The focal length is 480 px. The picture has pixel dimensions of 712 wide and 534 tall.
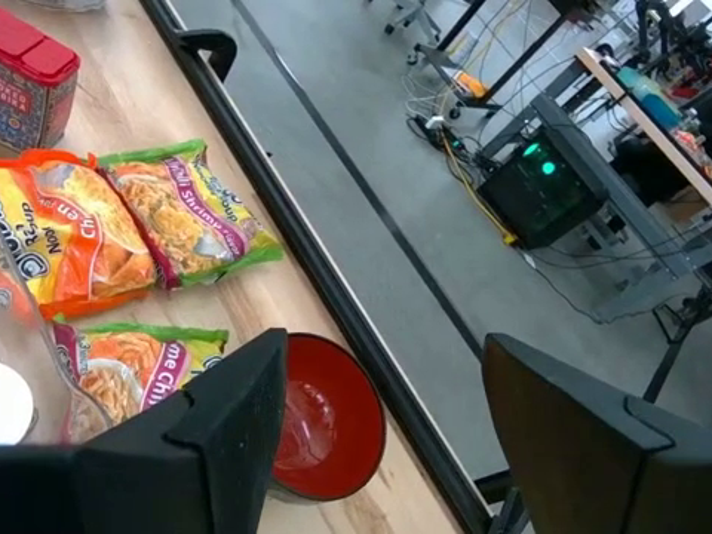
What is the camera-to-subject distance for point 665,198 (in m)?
2.73

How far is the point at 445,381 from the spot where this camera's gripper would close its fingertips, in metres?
1.81

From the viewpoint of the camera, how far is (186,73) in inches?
21.56

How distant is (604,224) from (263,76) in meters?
2.25

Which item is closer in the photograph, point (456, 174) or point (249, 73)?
point (249, 73)

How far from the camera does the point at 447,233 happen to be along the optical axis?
245.6cm

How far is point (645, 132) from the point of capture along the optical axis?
247.9 centimetres

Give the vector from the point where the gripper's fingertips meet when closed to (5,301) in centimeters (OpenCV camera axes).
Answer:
(-22.1, 0.2, 17.6)

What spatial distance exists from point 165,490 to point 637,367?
3.29 metres

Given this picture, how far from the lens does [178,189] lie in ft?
1.29

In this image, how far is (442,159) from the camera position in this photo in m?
2.90

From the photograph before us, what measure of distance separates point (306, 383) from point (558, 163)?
8.549 feet

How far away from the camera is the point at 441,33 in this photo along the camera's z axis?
3579mm

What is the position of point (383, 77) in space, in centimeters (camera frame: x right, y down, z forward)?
(17.1, -119.4, 305.9)

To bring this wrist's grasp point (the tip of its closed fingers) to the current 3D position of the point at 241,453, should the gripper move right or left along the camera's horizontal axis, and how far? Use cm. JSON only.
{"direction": "left", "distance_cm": 2.5}

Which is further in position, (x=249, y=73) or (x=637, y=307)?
(x=637, y=307)

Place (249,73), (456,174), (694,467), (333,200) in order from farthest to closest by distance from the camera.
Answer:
(456,174)
(249,73)
(333,200)
(694,467)

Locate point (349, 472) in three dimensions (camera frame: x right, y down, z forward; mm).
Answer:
(-5, 139, 326)

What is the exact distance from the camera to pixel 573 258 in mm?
3145

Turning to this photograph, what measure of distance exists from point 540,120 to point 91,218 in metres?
3.04

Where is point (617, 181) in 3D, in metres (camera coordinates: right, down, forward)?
(1.364, -0.445, 2.550)

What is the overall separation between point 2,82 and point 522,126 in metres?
2.98

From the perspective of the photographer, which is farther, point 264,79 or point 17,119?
point 264,79

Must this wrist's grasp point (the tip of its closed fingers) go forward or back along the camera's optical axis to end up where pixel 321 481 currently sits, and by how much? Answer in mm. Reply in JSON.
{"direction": "forward", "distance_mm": 210}

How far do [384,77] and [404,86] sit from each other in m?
0.16

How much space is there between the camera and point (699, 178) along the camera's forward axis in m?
2.35

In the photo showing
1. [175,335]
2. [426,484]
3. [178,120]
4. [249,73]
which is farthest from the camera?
[249,73]
